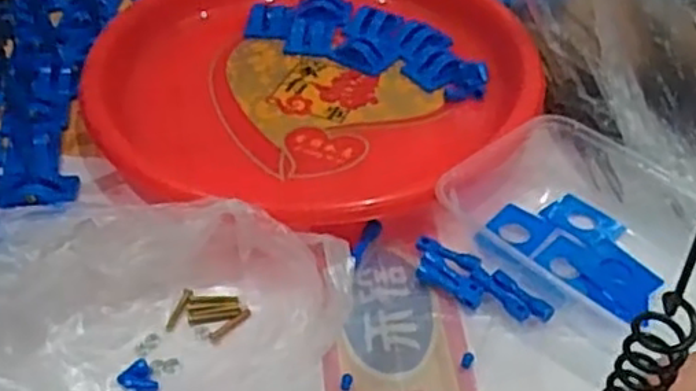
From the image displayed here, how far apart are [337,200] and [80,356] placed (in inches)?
6.89

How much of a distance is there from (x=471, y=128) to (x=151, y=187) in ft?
0.69

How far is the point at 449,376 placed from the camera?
408mm

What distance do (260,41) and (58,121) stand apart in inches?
6.50

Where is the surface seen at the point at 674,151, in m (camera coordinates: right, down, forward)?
(0.186, -0.025, 0.470)

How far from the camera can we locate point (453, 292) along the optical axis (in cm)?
43.7

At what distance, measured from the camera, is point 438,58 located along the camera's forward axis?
592 millimetres

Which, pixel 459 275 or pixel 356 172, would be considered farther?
pixel 356 172

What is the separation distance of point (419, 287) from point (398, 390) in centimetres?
6.8

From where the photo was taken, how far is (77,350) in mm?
414

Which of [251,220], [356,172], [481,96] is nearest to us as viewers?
[251,220]

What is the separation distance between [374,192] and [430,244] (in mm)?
64

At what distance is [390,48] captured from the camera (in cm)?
61.2

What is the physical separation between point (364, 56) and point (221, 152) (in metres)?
0.14

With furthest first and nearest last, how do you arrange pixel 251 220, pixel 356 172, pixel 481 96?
pixel 481 96, pixel 356 172, pixel 251 220

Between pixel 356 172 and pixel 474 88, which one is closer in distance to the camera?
pixel 356 172

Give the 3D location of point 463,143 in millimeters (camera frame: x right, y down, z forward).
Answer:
(75, -34, 538)

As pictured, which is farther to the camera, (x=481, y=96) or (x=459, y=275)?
(x=481, y=96)

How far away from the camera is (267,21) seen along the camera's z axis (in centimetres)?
64.9

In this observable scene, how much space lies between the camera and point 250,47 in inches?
24.75

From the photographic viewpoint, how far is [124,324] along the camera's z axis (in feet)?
1.42

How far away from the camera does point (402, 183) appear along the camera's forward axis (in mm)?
513

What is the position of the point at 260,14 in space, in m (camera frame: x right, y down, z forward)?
(-0.070, -0.144, 0.647)
